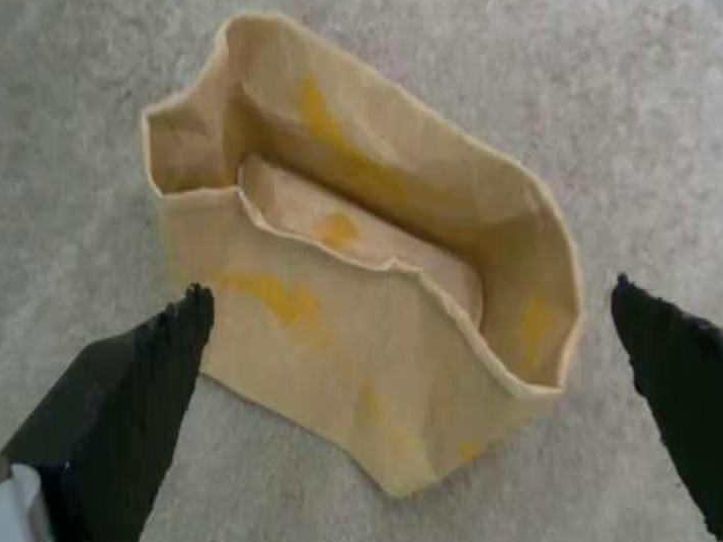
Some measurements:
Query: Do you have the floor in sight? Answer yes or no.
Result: Yes.
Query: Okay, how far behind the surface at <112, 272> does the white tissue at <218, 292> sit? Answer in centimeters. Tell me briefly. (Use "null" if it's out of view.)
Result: null
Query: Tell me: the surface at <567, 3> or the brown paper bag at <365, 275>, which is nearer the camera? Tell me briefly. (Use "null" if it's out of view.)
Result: The brown paper bag at <365, 275> is nearer the lens.
